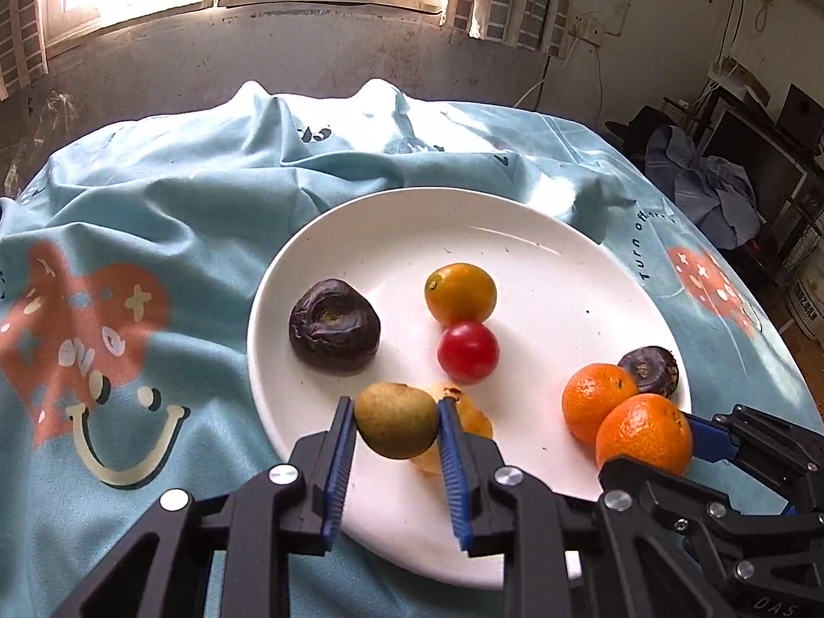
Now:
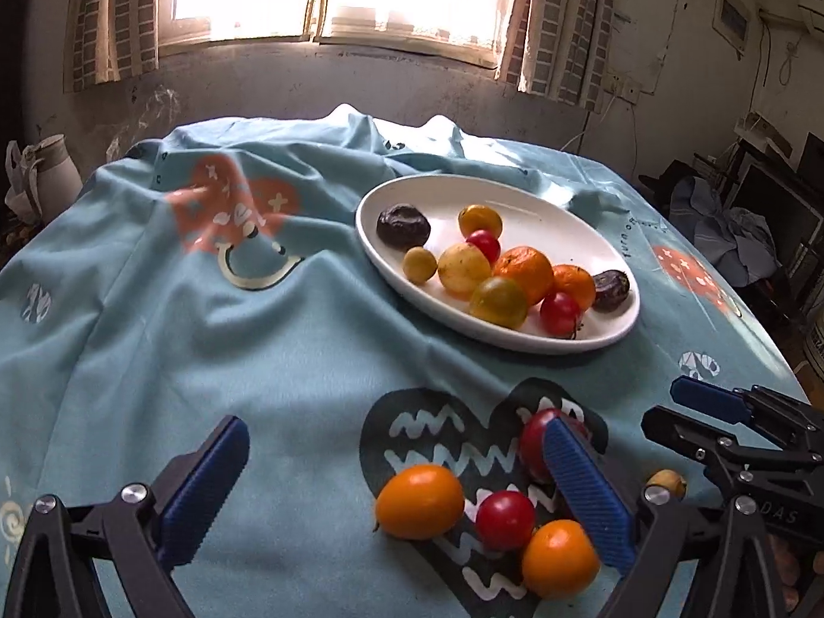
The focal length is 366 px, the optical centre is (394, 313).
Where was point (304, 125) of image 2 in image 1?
[198, 120]
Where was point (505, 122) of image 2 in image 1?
[452, 72]
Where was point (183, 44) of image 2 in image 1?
[73, 39]
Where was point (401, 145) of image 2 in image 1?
[326, 131]
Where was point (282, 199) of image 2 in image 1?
[144, 295]
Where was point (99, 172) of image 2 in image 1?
out of view
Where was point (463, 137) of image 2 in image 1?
[410, 105]
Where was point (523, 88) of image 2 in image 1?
[475, 34]
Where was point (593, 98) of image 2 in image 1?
[557, 42]
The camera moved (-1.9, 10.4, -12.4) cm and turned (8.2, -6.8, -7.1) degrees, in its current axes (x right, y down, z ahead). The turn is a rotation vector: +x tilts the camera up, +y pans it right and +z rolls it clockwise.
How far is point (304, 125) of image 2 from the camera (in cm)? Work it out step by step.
Match in image 1: (198, 120)
Lens distortion: too large to triangulate
Depth by eye ≈ 53.5 cm
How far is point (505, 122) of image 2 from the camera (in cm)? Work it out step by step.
Match in image 1: (452, 72)
Lens distortion: too large to triangulate
Depth by eye ≈ 101.6 cm
